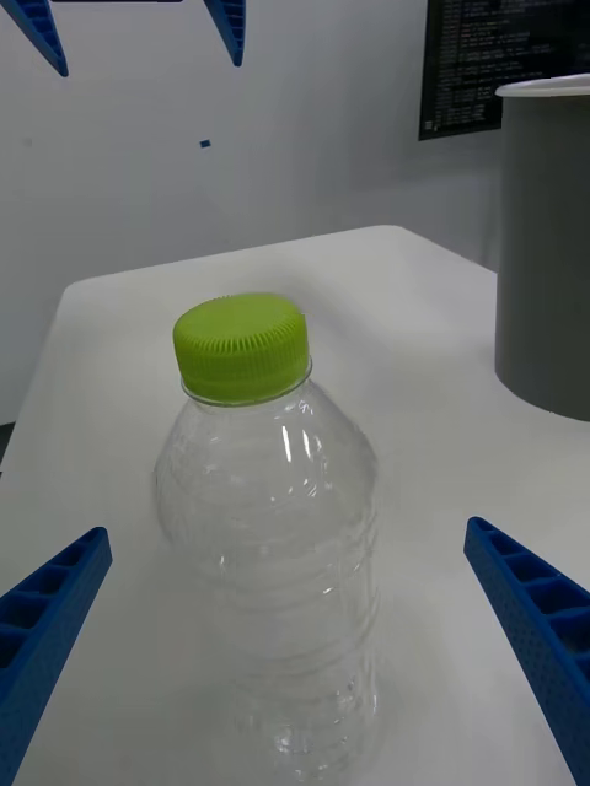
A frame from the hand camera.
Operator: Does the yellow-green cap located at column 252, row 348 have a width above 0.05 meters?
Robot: no
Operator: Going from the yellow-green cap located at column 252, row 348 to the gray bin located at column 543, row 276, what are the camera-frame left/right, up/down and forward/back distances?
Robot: right 0.19 meters; up 0.08 meters; forward 0.24 meters
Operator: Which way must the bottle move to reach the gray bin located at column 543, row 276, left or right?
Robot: right
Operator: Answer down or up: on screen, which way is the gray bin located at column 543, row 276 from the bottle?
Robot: up
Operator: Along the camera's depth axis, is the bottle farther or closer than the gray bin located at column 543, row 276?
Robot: closer
